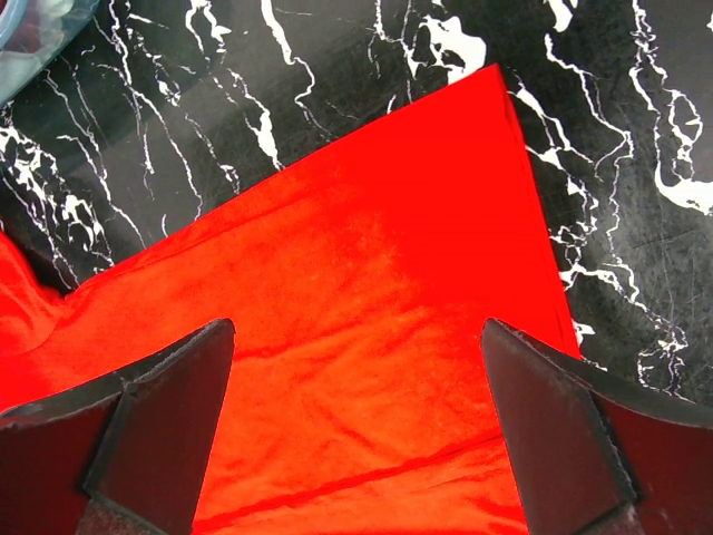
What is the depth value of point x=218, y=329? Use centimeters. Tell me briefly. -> The estimated depth of point x=218, y=329 from the camera is 13.6 centimeters.
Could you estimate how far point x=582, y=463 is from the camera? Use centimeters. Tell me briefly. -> The distance between the lens and point x=582, y=463 is 8.3 centimeters.
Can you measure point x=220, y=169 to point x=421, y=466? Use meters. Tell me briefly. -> The vector from point x=220, y=169 to point x=421, y=466 has a length of 0.248 meters.
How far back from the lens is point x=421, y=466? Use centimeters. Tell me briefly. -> Relative to the camera, point x=421, y=466 sits at a depth of 30.3 centimeters.
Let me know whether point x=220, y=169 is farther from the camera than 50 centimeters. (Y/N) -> N
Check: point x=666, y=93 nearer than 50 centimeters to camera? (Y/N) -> Y
